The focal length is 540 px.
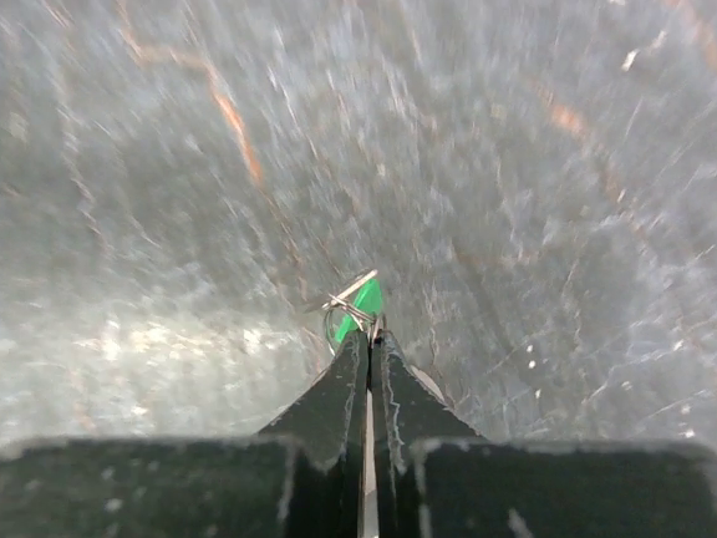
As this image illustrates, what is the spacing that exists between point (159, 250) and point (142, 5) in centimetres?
14.9

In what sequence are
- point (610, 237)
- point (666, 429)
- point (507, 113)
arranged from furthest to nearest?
point (507, 113), point (610, 237), point (666, 429)

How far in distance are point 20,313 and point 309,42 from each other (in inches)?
7.96

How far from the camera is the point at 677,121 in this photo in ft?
0.940

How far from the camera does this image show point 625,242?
266mm

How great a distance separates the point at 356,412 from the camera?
0.092 m

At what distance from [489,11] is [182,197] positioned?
0.201 m

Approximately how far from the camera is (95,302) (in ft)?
0.847

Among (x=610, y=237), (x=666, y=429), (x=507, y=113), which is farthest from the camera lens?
(x=507, y=113)

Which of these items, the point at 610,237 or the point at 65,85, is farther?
the point at 65,85

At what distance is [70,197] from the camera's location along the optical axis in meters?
0.275

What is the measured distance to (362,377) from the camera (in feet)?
0.362

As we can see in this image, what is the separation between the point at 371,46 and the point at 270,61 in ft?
0.185

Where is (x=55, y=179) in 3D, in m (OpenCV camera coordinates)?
(-0.153, -0.045, 0.278)

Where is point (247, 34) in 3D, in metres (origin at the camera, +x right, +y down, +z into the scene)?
(-0.062, -0.131, 0.304)

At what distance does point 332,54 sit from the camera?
0.984 feet

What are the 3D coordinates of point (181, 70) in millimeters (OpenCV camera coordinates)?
(-96, -108, 297)

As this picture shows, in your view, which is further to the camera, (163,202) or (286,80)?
(286,80)

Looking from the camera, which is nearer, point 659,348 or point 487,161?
point 659,348

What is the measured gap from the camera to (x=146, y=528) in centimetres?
3.1

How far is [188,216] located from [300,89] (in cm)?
9.1

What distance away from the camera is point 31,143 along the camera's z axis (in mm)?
284

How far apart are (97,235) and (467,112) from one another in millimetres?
199
